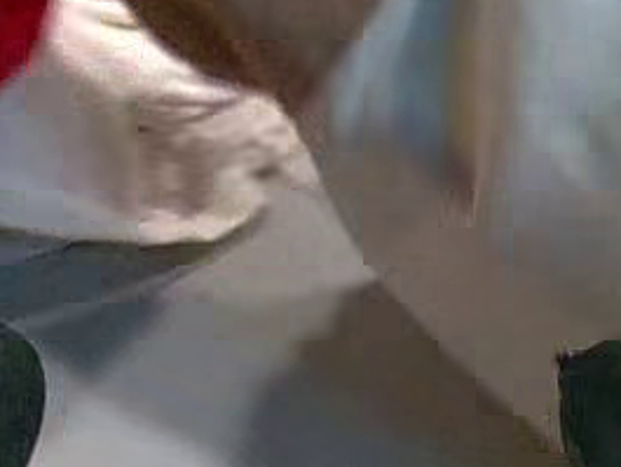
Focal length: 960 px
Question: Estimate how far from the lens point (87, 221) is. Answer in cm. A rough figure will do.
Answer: 25 centimetres

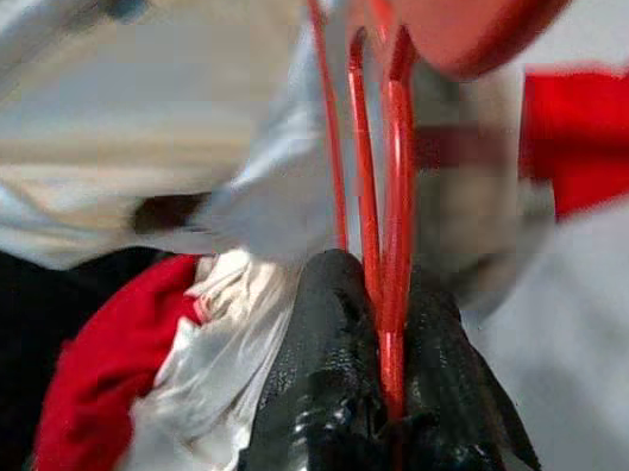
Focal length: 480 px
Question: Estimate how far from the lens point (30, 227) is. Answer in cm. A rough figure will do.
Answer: 22 centimetres

